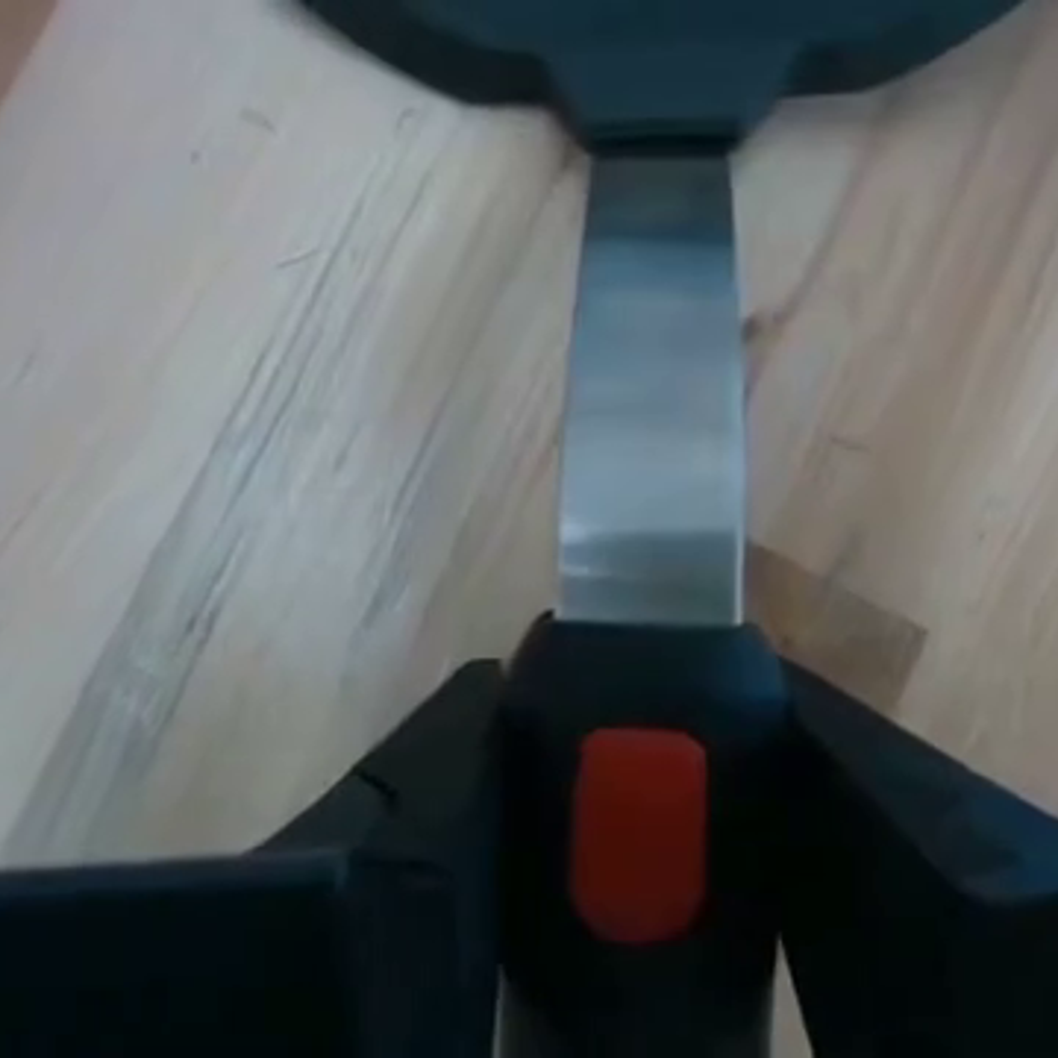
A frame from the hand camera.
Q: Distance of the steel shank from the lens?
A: 9.4 cm
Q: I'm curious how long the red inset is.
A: 1.9 cm
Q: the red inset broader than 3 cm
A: No
